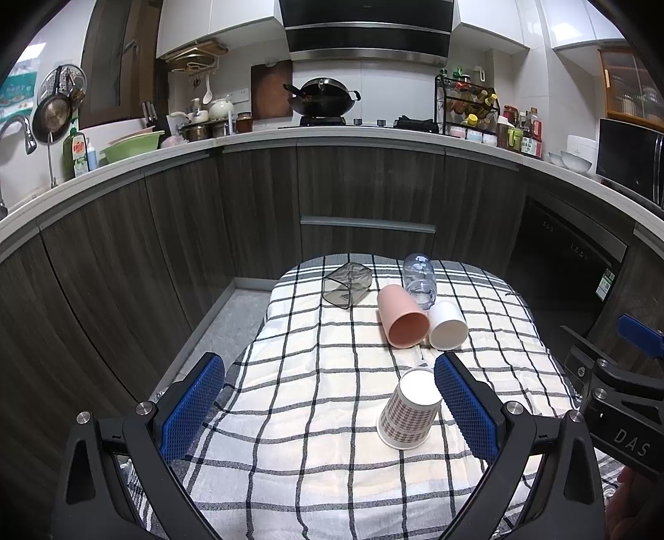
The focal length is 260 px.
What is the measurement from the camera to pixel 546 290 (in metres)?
0.702

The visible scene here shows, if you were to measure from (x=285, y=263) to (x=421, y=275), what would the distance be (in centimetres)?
84.7

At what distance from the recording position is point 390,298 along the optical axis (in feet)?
1.403

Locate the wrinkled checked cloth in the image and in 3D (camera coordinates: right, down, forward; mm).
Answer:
[316, 416], at (-19, 175, 305)

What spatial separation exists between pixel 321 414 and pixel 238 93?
1.730 metres

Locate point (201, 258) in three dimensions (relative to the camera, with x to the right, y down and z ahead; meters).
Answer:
(-0.547, -0.103, 0.983)

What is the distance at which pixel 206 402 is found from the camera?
0.083 m

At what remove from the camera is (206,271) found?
103.6 centimetres

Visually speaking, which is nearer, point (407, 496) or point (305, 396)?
point (407, 496)

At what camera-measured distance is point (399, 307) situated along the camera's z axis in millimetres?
393

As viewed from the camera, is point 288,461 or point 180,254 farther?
point 180,254

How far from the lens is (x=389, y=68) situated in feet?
3.494

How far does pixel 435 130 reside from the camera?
0.952 meters

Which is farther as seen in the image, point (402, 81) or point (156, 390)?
point (402, 81)

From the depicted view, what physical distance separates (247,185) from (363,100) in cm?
86.7

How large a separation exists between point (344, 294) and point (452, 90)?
4.193 ft

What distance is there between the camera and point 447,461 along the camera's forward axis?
0.234 meters

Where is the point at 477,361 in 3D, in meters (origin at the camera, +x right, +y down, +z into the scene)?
(0.251, 0.134, 0.371)
